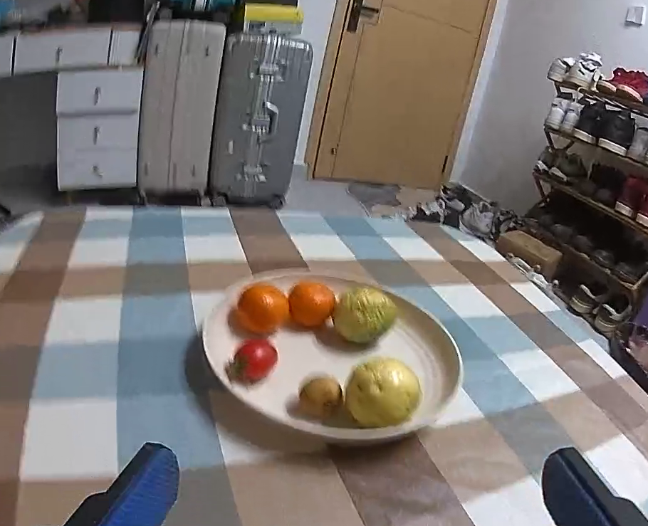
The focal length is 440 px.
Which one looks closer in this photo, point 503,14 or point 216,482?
point 216,482

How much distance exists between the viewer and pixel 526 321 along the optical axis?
1.734 ft

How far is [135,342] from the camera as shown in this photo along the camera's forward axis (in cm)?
37.0

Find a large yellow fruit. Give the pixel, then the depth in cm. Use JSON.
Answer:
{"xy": [382, 391], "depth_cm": 29.4}

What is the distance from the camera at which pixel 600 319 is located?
1.63 m

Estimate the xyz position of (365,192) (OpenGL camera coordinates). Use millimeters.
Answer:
(275, 479, -2930)

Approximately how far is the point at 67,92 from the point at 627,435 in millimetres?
2079

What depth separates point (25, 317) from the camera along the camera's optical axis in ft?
1.21

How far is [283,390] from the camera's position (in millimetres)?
343

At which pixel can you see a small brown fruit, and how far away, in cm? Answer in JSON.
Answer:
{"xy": [322, 395], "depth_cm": 31.3}

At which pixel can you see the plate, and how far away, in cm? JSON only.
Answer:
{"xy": [443, 359], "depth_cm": 39.1}

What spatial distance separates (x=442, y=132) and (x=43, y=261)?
121.94 inches

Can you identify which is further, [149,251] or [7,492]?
[149,251]

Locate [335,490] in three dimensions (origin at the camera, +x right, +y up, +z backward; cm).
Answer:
(0.6, -15.2, -26.7)

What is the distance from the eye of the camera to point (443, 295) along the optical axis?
0.55 metres

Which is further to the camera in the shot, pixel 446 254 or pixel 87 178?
pixel 87 178

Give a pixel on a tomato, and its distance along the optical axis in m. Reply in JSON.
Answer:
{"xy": [254, 359], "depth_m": 0.337}

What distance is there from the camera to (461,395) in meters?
0.38

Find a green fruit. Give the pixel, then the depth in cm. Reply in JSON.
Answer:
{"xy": [366, 314], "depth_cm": 39.3}

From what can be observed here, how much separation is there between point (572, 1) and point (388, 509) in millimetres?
3081

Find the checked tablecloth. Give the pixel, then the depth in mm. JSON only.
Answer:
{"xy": [37, 374], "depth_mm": 306}

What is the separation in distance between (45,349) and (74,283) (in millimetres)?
117

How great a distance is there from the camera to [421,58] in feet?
9.16
